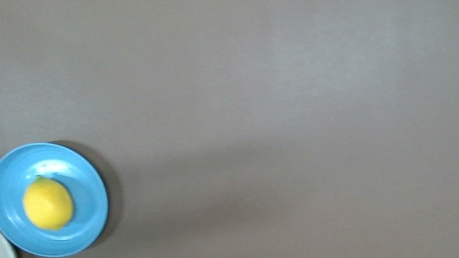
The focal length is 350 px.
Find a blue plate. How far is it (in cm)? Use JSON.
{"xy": [84, 215], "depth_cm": 58.8}
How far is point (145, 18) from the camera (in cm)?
54.7
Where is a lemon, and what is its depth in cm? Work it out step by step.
Position in the image: (49, 203)
Edge pixels: (29, 185), (66, 223)
Size in pixels = √((66 − 29)² + (223 − 185)²) = 53 px
True size ≈ 8.0 cm
Distance = focal length × true size / size in pixels = 350 × 8.0 / 53 = 52.8 cm
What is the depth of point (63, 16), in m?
0.547
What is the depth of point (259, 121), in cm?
57.4
